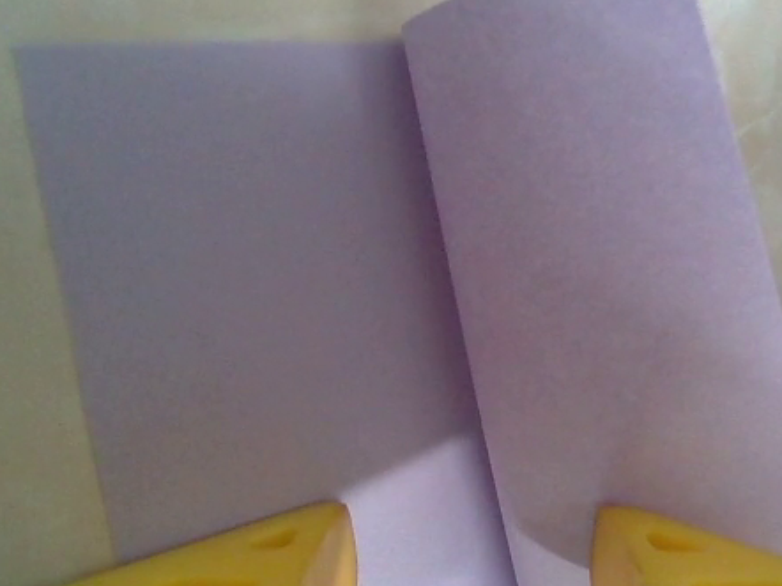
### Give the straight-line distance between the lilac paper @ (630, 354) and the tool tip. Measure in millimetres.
35 mm

